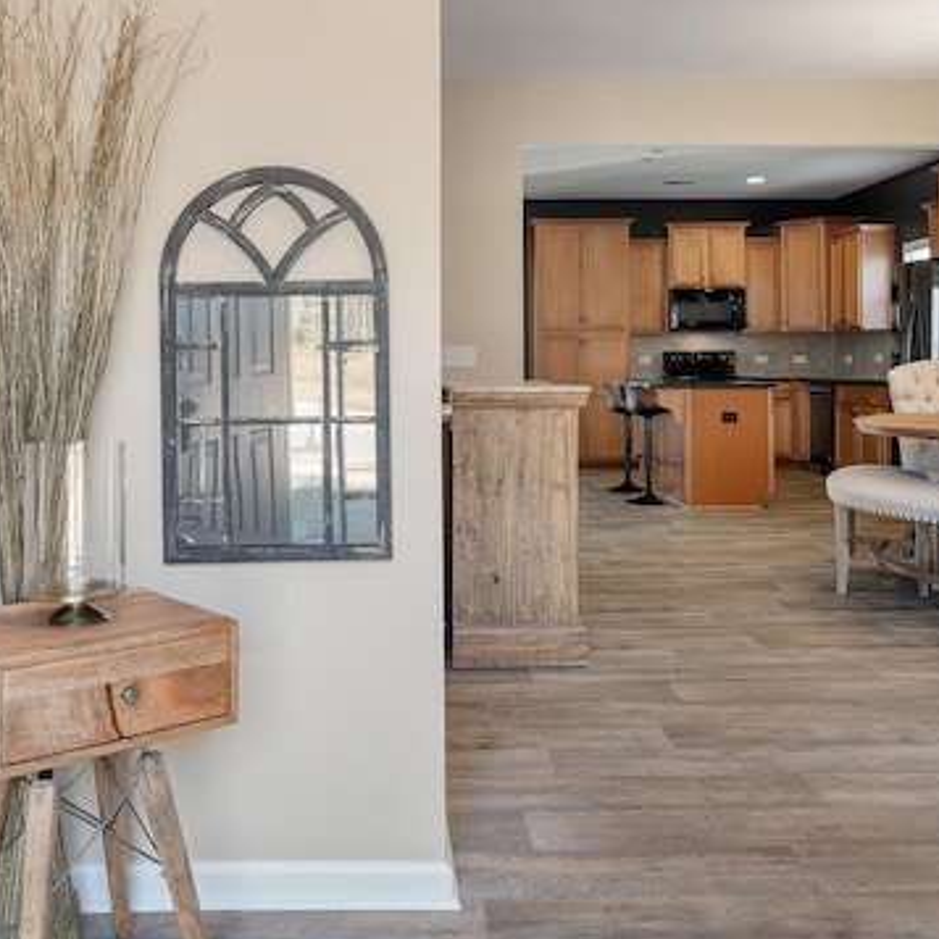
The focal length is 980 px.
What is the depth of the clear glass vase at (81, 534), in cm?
172.2
